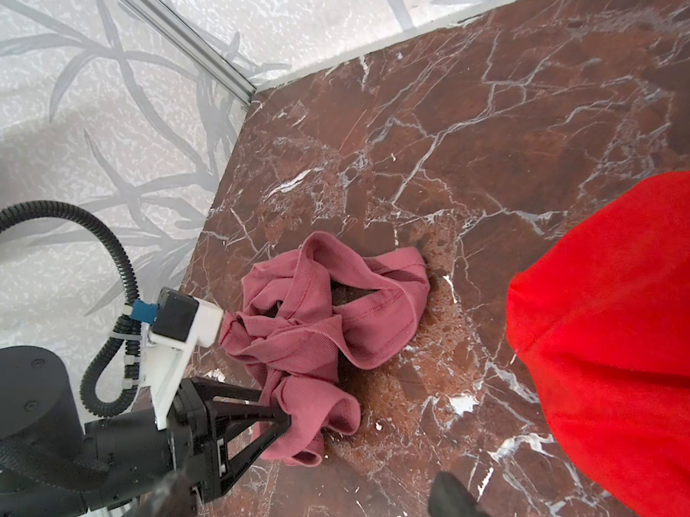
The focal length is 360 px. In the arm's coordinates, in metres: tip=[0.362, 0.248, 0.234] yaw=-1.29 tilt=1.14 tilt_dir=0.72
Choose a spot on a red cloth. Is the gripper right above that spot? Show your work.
Red cloth: pixel (670, 317)
Spot straight below the gripper: (531, 487)
Offset right in the image ≈ 0.093 m
Offset up in the image ≈ 0.062 m
Image right, in the arm's axes = (cos(yaw), sin(yaw)) = (cos(-1.29), sin(-1.29)) = (0.277, -0.961)
Image up, in the arm's axes = (-sin(yaw), cos(yaw)) = (0.961, 0.277)
Move = offset right × image right + offset up × image up = 0.093 × (0.277, -0.961) + 0.062 × (0.961, 0.277) = (0.085, -0.072) m
New position = tip + move = (0.362, 0.248) + (0.085, -0.072) = (0.447, 0.176) m
Length of the move = √(0.085² + (-0.072)²) = 0.111 m
Lined up (within 0.02 m)? 0.111 ≥ 0.02, so no
